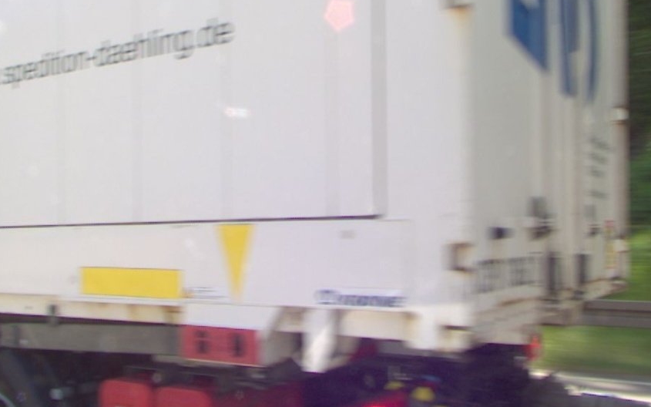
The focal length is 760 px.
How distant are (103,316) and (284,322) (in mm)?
841

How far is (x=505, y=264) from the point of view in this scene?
2038 millimetres

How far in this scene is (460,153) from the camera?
2098mm

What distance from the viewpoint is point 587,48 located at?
196cm

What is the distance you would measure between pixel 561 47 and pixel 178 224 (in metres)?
1.35

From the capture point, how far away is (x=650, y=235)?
2.15 meters

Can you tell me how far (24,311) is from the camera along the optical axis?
3.08 metres

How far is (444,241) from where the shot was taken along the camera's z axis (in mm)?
2124

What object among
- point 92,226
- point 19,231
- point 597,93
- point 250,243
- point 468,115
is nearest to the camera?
point 597,93

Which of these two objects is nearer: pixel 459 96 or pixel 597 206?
pixel 597 206

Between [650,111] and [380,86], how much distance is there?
2.90 ft

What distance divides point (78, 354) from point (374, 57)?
76.7 inches

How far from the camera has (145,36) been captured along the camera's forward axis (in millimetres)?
2706

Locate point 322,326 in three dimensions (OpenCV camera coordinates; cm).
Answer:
(-1, 36, 230)

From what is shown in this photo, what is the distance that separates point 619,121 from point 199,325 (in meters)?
1.50

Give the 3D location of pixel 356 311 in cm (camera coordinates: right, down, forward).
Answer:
(9, 31, 224)

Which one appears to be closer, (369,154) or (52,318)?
(369,154)

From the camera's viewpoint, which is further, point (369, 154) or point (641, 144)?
point (369, 154)

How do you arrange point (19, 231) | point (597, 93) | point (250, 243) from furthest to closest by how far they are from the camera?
point (19, 231), point (250, 243), point (597, 93)

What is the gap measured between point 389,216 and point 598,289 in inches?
23.6

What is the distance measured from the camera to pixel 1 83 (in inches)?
121

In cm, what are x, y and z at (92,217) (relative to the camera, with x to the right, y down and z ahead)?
(-88, 5, 282)

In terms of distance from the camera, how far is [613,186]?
1911 millimetres
